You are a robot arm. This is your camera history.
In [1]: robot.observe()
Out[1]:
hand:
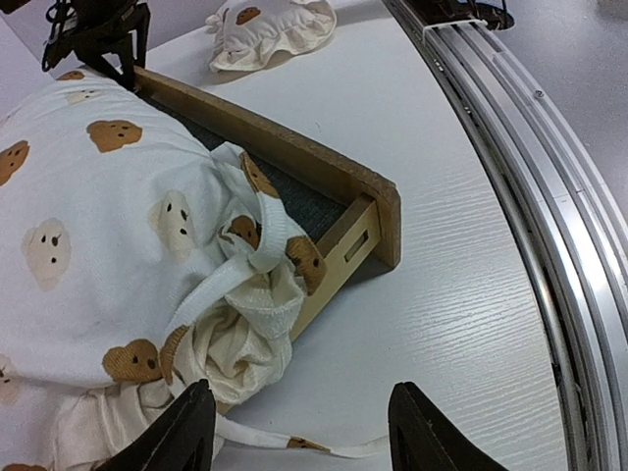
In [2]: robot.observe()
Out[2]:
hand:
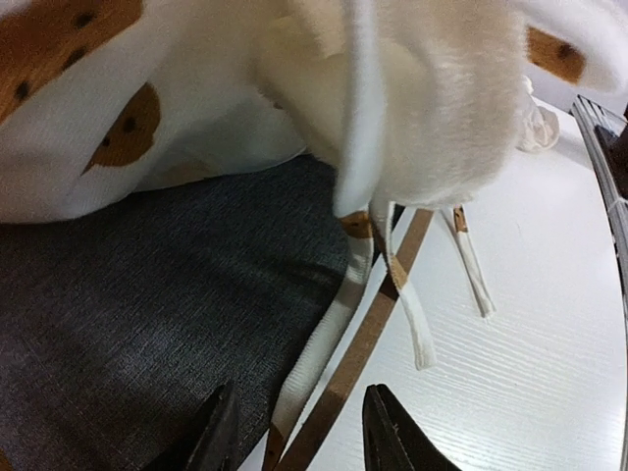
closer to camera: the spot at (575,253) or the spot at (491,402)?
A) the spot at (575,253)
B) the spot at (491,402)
B

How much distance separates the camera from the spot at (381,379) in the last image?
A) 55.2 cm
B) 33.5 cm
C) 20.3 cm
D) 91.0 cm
C

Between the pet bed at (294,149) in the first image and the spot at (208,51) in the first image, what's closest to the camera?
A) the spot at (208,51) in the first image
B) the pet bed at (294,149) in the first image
B

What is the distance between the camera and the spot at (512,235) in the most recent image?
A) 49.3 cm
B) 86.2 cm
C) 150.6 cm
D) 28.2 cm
D

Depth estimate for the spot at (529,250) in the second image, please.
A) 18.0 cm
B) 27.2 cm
B

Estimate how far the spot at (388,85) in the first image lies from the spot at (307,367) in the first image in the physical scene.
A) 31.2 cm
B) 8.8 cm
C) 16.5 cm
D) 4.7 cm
A

